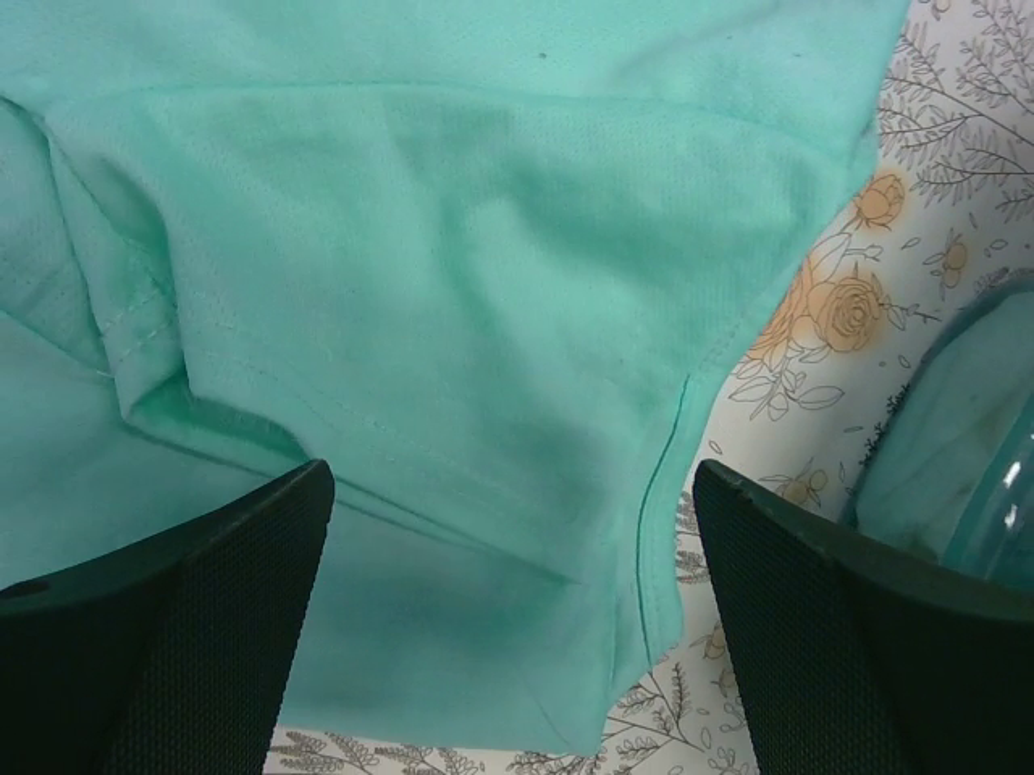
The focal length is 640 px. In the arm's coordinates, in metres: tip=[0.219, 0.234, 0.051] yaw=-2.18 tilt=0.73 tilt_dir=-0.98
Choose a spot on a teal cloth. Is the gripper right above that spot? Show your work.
Teal cloth: at (461, 251)
Where the gripper would land: (483, 447)
Offset right in the picture ≈ -0.007 m
Offset up in the picture ≈ 0.051 m
Picture right, in the arm's axes = (cos(yaw), sin(yaw)) = (cos(-2.18), sin(-2.18)) = (-0.572, -0.820)
Picture up, in the arm's axes = (-sin(yaw), cos(yaw)) = (0.820, -0.572)
Move = offset right × picture right + offset up × picture up = -0.007 × (-0.572, -0.820) + 0.051 × (0.820, -0.572) = (0.046, -0.023) m
New position = tip + move = (0.219, 0.234) + (0.046, -0.023) = (0.265, 0.211) m
Distance to move = √(0.046² + (-0.023)²) = 0.051 m
Lined up (within 0.02 m)? 0.051 ≥ 0.02, so no
